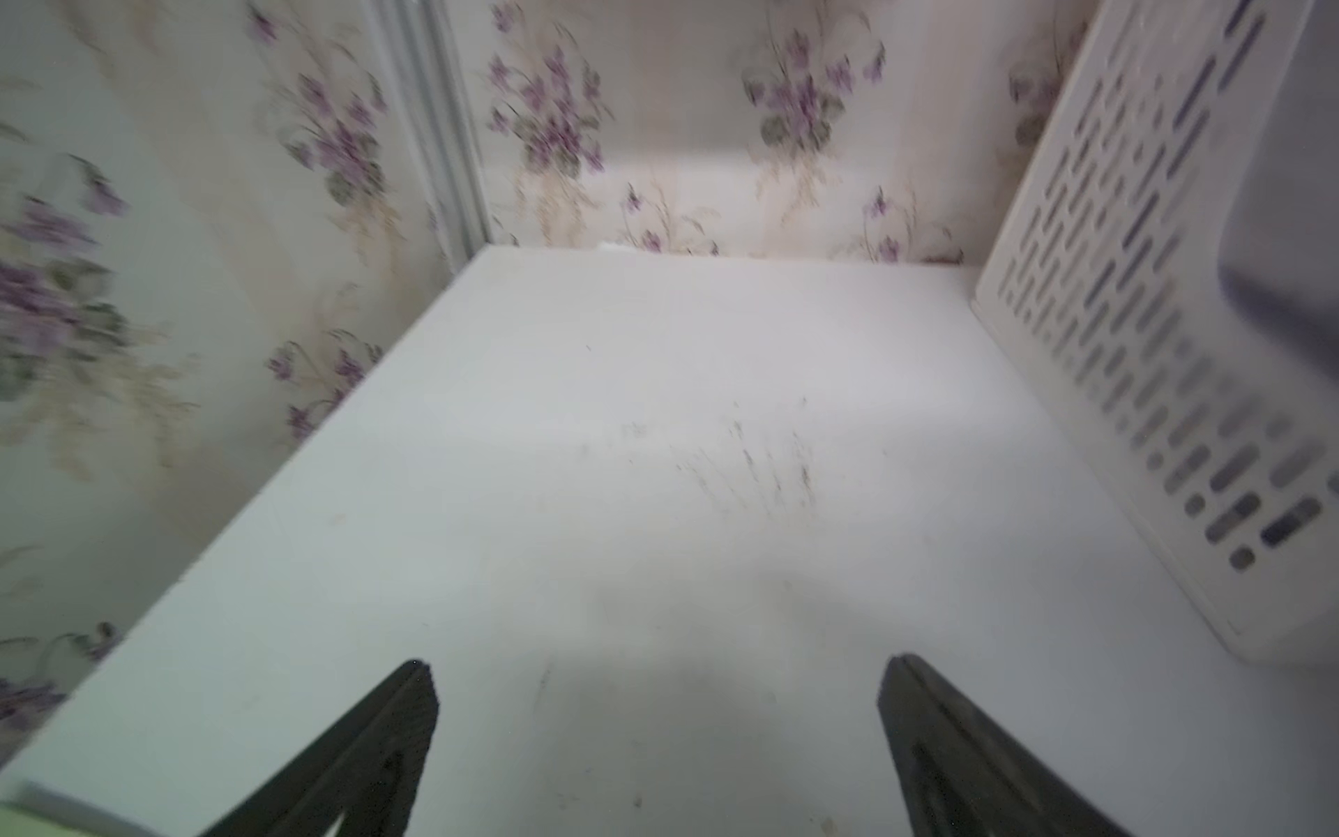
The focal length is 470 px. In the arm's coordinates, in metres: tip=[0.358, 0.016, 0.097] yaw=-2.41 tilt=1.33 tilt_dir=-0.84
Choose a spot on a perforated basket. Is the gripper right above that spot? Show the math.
Perforated basket: at (1197, 411)
Going straight down, the gripper lands at: (663, 800)
Gap right in the image ~ 0.228 m
Gap up in the image ~ 0.112 m
Image right, in the arm's axes = (cos(yaw), sin(yaw)) = (cos(-2.41), sin(-2.41)) = (-0.744, -0.668)
Image up, in the arm's axes = (-sin(yaw), cos(yaw)) = (0.668, -0.744)
Move = gap right * image right + gap up * image up = 0.228 * (-0.744, -0.668) + 0.112 * (0.668, -0.744) = (-0.095, -0.236) m
New position = tip + move = (0.358, 0.016) + (-0.095, -0.236) = (0.263, -0.220) m
Length of the move = sqrt((-0.095)**2 + (-0.236)**2) = 0.254 m
Lined up (within 0.02 m)? 0.254 >= 0.02, so no
